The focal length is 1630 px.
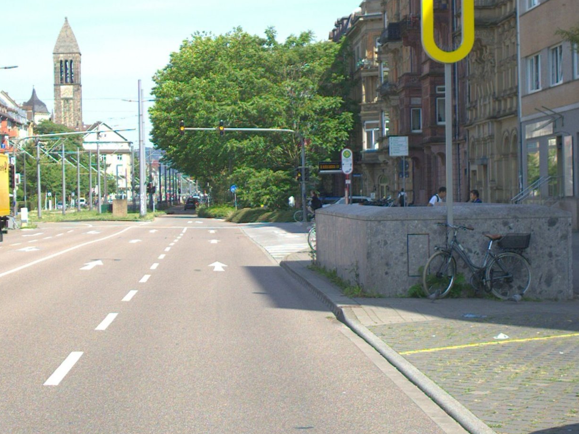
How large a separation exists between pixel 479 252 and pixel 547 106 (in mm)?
44399

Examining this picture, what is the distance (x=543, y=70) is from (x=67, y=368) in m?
56.4

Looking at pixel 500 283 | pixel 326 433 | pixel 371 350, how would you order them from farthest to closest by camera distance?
pixel 500 283
pixel 371 350
pixel 326 433

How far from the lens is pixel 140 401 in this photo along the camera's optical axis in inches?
472

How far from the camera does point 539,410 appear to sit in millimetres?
11730

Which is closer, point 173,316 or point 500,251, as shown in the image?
point 173,316

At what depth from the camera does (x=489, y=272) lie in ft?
78.2

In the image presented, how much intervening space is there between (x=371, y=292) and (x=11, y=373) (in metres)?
10.8

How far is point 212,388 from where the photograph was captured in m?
13.0

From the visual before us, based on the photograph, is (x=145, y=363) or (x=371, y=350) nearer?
(x=145, y=363)

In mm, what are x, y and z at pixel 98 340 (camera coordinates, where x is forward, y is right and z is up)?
(17321, -2038, -1312)

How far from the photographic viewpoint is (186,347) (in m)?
16.7

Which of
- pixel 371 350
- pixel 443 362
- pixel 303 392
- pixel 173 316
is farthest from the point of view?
pixel 173 316

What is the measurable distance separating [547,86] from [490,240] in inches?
1767

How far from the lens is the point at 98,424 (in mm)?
10918

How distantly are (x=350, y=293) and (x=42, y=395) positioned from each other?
12197 millimetres

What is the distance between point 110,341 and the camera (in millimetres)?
17167

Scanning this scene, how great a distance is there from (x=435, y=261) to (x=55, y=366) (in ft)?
34.3

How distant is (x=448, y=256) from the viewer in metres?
23.5

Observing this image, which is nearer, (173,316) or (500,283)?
(173,316)

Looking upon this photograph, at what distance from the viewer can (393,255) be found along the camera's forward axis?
947 inches

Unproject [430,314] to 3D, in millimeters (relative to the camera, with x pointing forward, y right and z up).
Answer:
(20787, 1796, -1237)

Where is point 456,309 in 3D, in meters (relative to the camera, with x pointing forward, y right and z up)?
(21.45, 2.19, -1.20)
